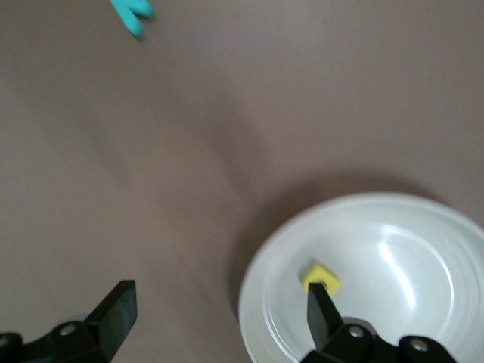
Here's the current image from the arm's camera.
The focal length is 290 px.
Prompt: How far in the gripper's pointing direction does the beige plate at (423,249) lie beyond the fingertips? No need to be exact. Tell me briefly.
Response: The axial distance from the jaws to the beige plate at (423,249) is 5cm.

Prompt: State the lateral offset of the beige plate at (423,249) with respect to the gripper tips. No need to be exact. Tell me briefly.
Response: The left/right gap between the gripper fingers and the beige plate at (423,249) measures 15cm right.

